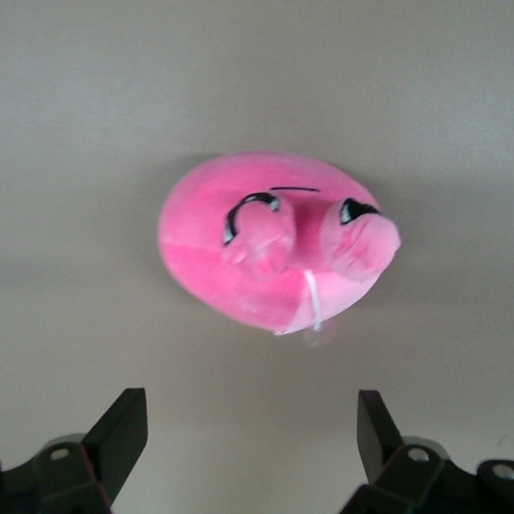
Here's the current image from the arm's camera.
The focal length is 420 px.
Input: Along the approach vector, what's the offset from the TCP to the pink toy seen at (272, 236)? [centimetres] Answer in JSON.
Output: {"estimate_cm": 7.6}
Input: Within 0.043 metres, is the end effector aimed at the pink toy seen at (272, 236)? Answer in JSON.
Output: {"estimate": false}
